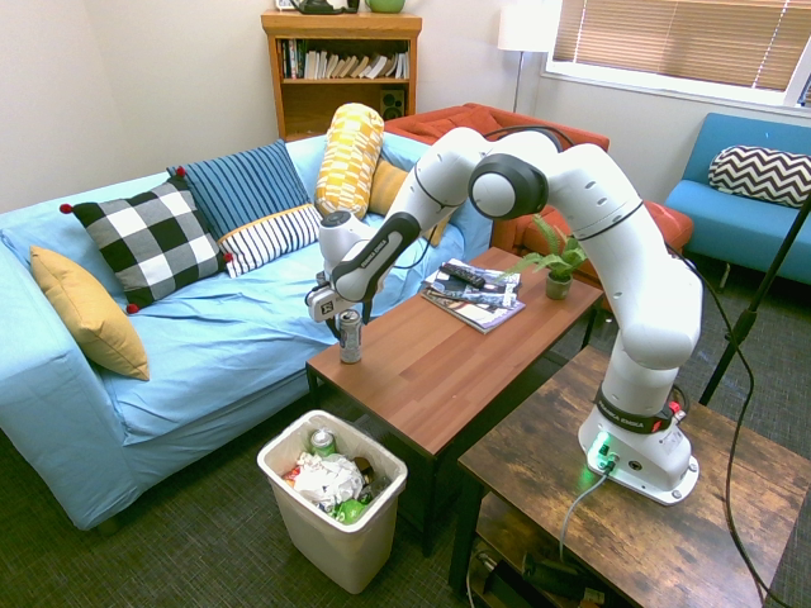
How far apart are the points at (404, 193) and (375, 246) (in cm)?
11.3
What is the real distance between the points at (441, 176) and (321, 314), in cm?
48.7
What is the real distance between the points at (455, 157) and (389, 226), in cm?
17.4
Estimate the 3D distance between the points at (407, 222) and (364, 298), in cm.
20.3
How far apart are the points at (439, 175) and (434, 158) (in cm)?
3.0
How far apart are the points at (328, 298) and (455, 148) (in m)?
0.50
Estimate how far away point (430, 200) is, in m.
0.90
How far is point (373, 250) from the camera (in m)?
0.96
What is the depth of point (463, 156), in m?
0.83
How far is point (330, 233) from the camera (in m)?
1.06
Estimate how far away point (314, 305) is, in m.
1.17
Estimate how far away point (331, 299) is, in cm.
118.8
